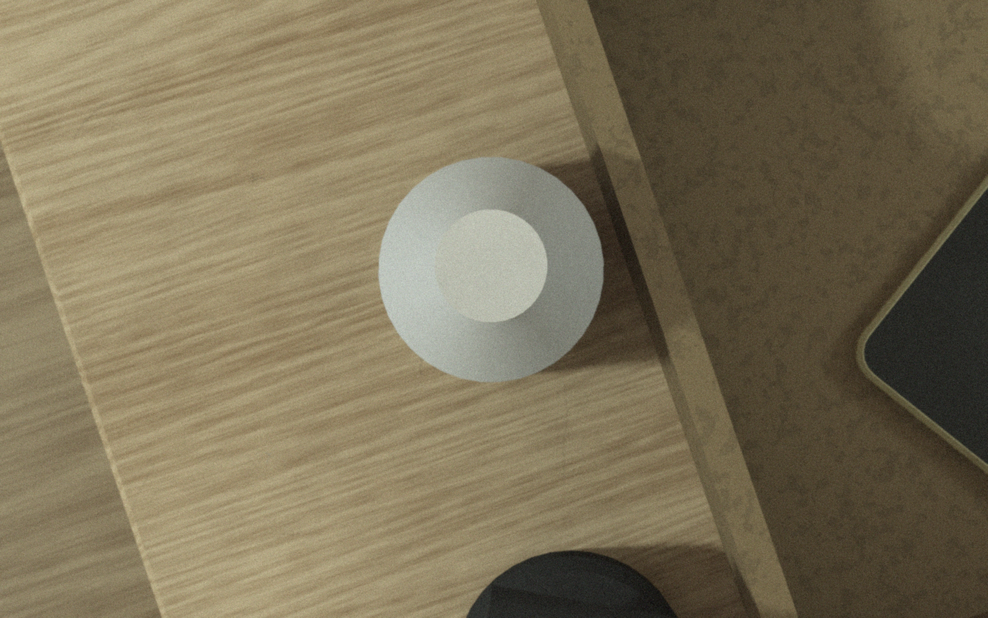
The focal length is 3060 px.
> Tell me the distance between the spot at pixel <756, 616> and the bottle seen at <491, 269>.
a. 8.1cm b. 15.4cm
b
> Tell me the distance between the spot at pixel <488, 308> and the spot at pixel <691, 466>.
a. 31.7cm b. 15.9cm
b
> Tell me the distance between the spot at pixel <584, 554> and the spot at pixel <483, 231>.
a. 7.2cm b. 15.6cm
b
> Tell me the distance between the spot at pixel <965, 17> and the spot at pixel <466, 161>.
a. 7.7cm b. 18.7cm c. 12.0cm
b
> I want to know how far the bottle seen at <491, 269> is from the camera.
a. 41.5cm b. 81.3cm
b
> Is the spot at pixel <965, 17> at less than 70cm from the camera?
a. No b. Yes
a
> Find the depth of the spot at pixel <756, 616>.
a. 90.0cm b. 46.2cm c. 23.8cm
a
> Which is the more faraway one, the spot at pixel <488, 308> or the spot at pixel <691, 466>?
a. the spot at pixel <488, 308> b. the spot at pixel <691, 466>
b
